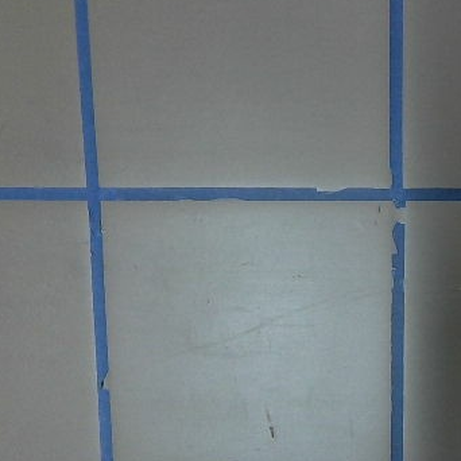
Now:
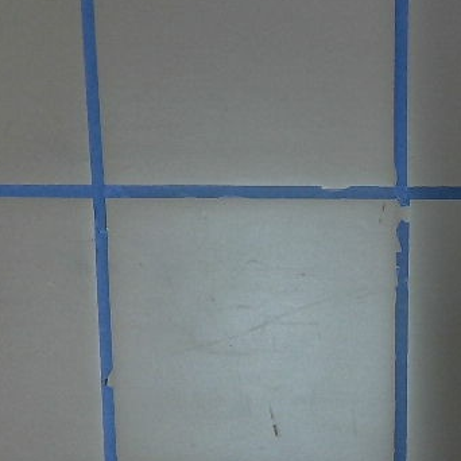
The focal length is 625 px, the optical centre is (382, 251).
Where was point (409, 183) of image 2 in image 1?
[404, 185]
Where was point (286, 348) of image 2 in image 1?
[282, 350]
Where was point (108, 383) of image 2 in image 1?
[104, 385]
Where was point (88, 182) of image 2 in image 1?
[82, 185]
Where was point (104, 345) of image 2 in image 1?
[100, 348]
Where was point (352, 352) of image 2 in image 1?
[348, 354]
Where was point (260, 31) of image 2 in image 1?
[255, 33]
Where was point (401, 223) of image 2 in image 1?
[396, 224]
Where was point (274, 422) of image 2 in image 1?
[270, 424]
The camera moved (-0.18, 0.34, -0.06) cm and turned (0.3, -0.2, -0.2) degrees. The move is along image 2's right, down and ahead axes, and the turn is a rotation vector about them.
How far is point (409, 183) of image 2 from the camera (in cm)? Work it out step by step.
In image 1: (404, 185)
Lens distortion: small
With the camera's turn undone = (404, 185) rotated by (-0.3, 0.2, 0.2) degrees = (406, 188)
Shift in y = 188 - 183 = 5 px, too small to triangulate
Depth by eye: about 48.3 cm
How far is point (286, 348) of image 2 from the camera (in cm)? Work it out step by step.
In image 1: (282, 350)
Lens distortion: small
With the camera's turn undone = (282, 350) rotated by (-0.3, 0.2, 0.2) degrees = (284, 353)
Shift in y = 353 - 348 = 5 px, too small to triangulate
Depth by eye: about 50.3 cm
